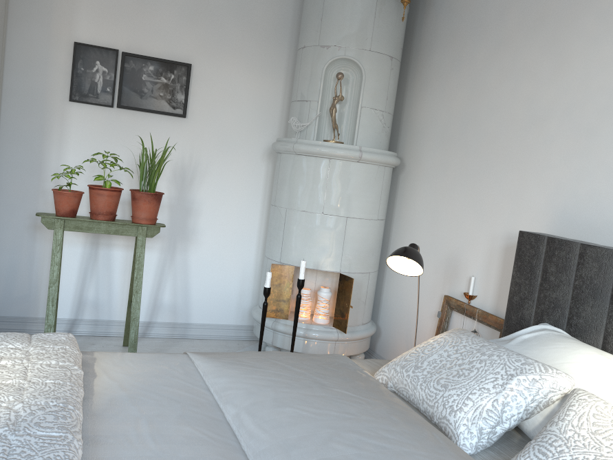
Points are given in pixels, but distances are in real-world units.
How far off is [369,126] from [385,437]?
2364 millimetres

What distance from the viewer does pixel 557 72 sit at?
8.51 feet

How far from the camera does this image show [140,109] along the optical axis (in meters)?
3.69

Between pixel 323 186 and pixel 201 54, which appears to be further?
pixel 201 54

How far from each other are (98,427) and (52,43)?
9.32 feet

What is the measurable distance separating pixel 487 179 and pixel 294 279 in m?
1.30

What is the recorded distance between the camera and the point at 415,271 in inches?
99.4

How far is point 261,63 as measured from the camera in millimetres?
3933

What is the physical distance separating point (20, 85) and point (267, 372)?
264 centimetres

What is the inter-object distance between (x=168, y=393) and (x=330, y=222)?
194 centimetres

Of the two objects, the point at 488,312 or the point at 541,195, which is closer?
the point at 541,195

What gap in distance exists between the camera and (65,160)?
143 inches

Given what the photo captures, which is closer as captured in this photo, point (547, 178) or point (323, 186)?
point (547, 178)

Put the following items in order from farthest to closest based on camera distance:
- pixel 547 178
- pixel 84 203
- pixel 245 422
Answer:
pixel 84 203, pixel 547 178, pixel 245 422

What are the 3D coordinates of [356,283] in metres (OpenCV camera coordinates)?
(0.29, 0.31, 3.51)

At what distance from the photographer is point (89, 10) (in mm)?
3555

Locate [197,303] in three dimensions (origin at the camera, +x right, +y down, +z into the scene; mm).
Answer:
(-716, 483, 4006)

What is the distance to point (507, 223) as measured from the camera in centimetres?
281

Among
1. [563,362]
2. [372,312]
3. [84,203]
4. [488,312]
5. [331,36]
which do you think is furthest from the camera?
[372,312]

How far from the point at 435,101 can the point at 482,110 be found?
47 centimetres

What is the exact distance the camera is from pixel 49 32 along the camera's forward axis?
3.50m

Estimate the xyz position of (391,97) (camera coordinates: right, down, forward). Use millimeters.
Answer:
(490, -768, 3549)

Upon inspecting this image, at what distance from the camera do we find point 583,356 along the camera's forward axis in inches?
72.5
